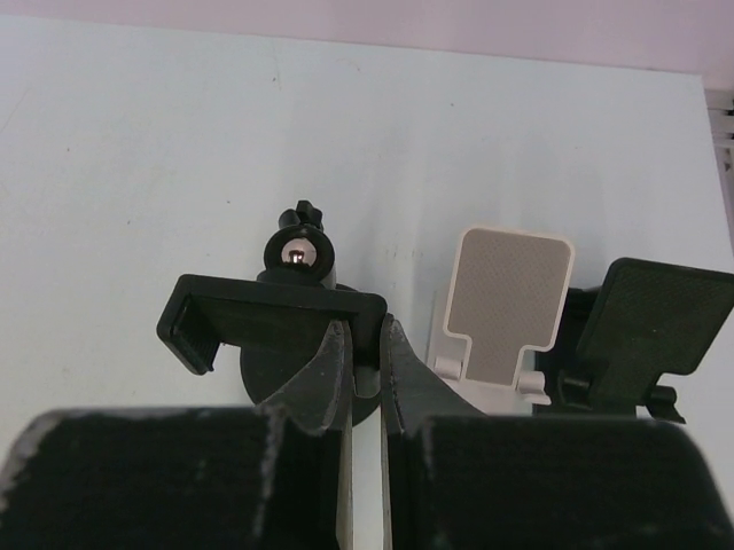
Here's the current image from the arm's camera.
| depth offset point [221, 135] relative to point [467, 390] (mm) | 100 |
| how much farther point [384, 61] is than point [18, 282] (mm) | 88 |
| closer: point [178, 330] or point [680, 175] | point [178, 330] |
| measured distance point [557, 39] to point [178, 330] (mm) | 448 |
